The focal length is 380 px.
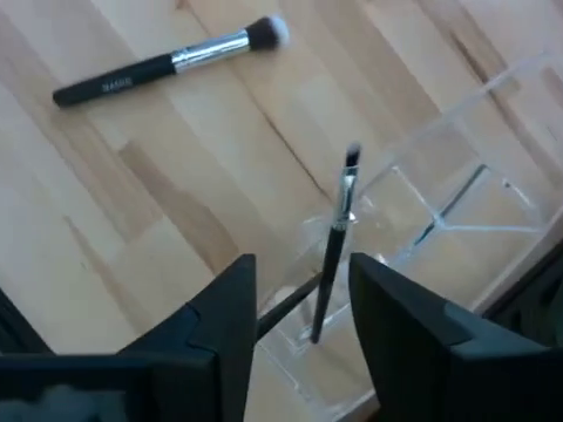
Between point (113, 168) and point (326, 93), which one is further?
point (326, 93)

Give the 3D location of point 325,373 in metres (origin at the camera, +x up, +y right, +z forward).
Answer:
(-0.100, 0.027, 0.236)

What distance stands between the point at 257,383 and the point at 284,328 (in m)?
0.036

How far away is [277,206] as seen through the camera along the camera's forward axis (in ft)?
0.767

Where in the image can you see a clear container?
[510, 141]

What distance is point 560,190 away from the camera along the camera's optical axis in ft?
0.858

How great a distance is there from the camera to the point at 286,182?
0.235m

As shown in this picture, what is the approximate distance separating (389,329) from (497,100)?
238mm

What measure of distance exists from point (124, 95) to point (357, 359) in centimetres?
21.3

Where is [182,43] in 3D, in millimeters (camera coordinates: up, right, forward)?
(101, -60, 229)

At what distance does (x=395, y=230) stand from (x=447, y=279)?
4.7 cm

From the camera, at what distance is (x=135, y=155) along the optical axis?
223mm

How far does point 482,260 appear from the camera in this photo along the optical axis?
0.252 m

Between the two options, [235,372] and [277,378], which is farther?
[277,378]

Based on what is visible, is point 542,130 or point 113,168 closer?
point 113,168

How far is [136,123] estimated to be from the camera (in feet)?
0.733

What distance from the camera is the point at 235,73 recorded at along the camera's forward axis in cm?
23.3

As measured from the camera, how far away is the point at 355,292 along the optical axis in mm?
99
